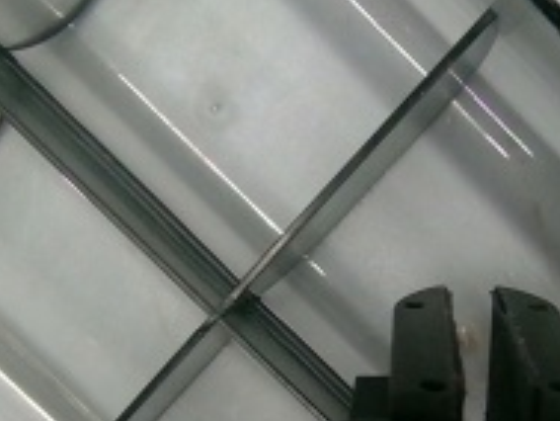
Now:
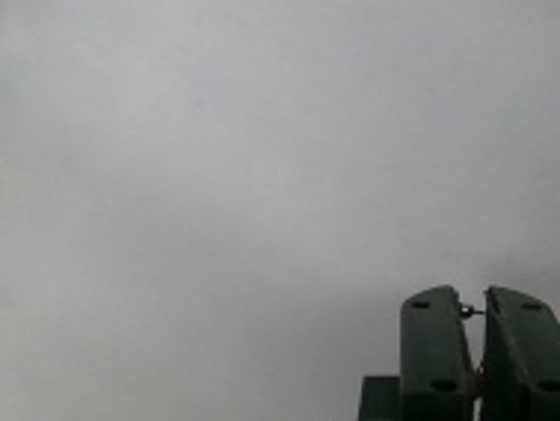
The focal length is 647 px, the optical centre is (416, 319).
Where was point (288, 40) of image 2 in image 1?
out of view
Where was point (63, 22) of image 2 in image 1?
out of view
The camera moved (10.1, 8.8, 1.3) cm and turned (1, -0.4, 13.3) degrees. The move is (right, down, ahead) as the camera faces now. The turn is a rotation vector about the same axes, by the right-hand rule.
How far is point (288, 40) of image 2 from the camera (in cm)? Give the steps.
Match in image 1: out of view, so can't triangulate
Depth ~ 11.1 cm
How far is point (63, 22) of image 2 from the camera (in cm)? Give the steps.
Match in image 1: out of view, so can't triangulate
Depth ~ 11.3 cm
